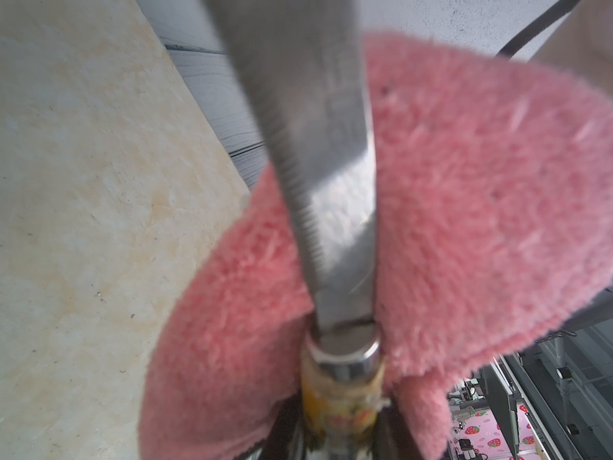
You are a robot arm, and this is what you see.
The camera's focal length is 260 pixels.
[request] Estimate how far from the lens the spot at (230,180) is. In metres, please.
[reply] Approximately 0.565 m.
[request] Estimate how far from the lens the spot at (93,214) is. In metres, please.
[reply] Approximately 0.298 m.
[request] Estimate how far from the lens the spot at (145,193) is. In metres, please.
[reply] Approximately 0.366 m.
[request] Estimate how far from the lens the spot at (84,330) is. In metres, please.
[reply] Approximately 0.250 m.
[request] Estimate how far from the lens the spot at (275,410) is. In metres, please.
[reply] Approximately 0.079 m.
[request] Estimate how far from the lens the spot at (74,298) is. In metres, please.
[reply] Approximately 0.253 m.
